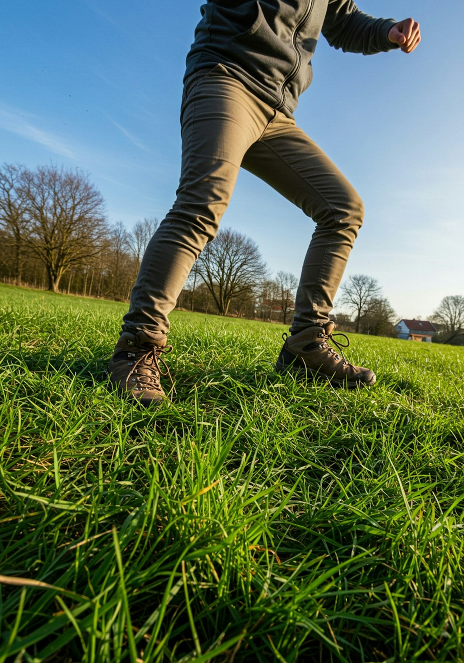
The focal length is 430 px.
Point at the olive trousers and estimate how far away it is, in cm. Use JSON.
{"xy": [210, 191], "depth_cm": 110.6}
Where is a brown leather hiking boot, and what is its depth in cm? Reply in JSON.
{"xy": [321, 359], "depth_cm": 128.6}
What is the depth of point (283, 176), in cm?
135.0
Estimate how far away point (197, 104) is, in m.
1.132
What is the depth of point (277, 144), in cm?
131.8
